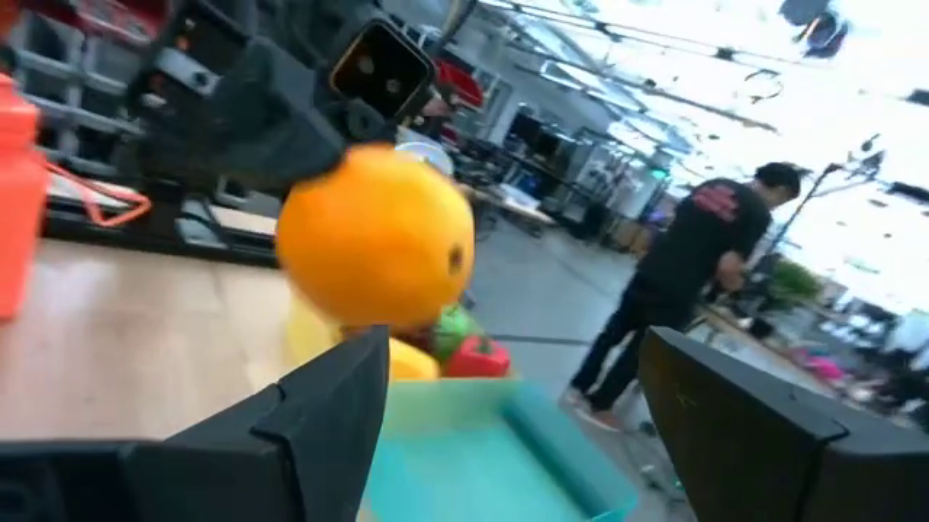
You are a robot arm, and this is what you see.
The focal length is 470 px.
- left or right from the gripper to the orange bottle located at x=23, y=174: Left
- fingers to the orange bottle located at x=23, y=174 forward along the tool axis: 0.25 meters
